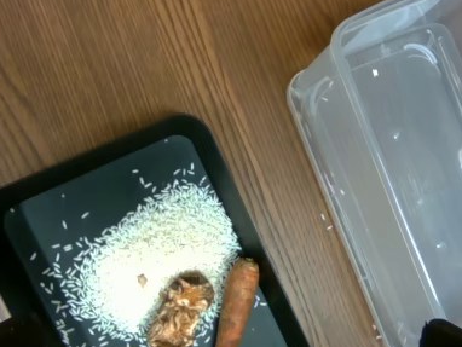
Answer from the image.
If you counted objects on each side of the photo's vertical midline, which side's count, left or right, would leave out the black tray seen at (81, 165)?
A. right
B. left

A.

In a horizontally flipped, selfie-style version of this photo, is the black tray seen at (81, 165) on the left or right?
A. left
B. right

B.

